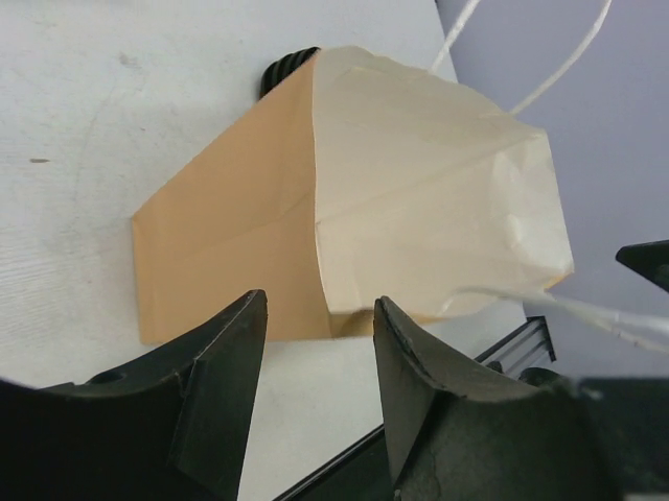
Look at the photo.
<question>what depth is the spot at pixel [352, 459] at</question>
<answer>~18.3 inches</answer>
<question>Taking the spot at pixel [175, 448] as the reference, how far behind it is the spot at pixel [624, 316] in depth?</question>
<answer>~25.8 inches</answer>
<question>The spot at pixel [487, 90] closer than the spot at pixel [217, 72]? Answer yes or no.</question>
<answer>no</answer>
<question>Checking: how far is the spot at pixel [37, 167] from my camera right now?</question>
<answer>~12.6 inches</answer>
<question>Tell me the distance from the camera to the spot at pixel [18, 310].</question>
<answer>~11.7 inches</answer>
